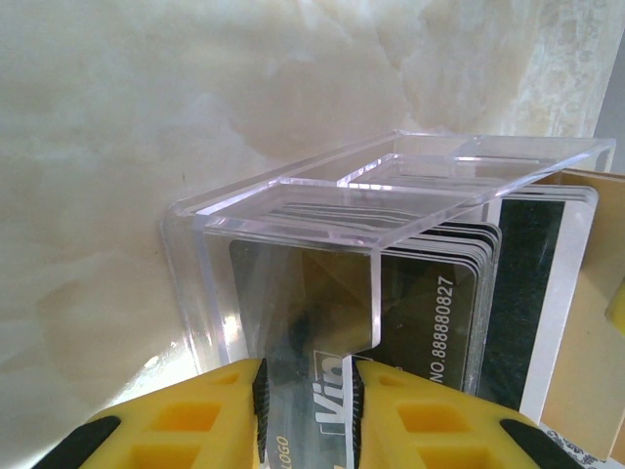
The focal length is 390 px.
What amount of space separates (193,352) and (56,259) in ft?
0.14

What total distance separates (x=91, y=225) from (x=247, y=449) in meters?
0.05

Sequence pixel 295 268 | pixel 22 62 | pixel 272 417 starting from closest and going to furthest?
pixel 22 62 → pixel 295 268 → pixel 272 417

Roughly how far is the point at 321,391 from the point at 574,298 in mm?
73

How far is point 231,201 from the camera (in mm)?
96

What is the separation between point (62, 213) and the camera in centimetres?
7.1

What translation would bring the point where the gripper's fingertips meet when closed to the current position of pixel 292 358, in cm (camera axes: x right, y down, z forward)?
(-0.4, -0.5, 0.0)

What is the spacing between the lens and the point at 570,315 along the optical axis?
0.10 metres

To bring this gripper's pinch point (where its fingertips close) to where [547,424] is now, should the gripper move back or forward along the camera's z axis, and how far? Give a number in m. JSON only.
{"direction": "forward", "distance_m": 0.025}

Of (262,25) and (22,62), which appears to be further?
(262,25)

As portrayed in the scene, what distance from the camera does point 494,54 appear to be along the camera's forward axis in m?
0.19

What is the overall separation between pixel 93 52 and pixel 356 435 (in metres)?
0.09

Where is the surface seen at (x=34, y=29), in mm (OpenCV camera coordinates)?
(-44, -34, 61)

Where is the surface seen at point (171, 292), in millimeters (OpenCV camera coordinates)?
(-32, 13, 92)

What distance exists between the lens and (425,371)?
0.08 metres

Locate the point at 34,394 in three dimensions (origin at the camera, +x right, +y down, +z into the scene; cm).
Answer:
(-5.4, 3.1, 7.6)

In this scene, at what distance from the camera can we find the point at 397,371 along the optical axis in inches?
3.23

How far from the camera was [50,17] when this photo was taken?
0.204ft

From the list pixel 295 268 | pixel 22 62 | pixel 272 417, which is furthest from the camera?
pixel 272 417

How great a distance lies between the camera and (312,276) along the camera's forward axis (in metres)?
0.08

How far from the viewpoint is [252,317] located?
9.6 centimetres

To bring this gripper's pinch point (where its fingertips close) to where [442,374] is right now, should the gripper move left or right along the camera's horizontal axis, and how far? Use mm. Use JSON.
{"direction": "right", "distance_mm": 29}

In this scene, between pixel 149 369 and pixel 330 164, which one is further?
pixel 330 164

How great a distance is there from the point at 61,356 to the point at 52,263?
0.79 inches

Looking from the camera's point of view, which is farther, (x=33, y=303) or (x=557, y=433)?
(x=557, y=433)

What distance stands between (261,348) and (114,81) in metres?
0.07

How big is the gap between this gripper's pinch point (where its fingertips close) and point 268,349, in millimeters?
13
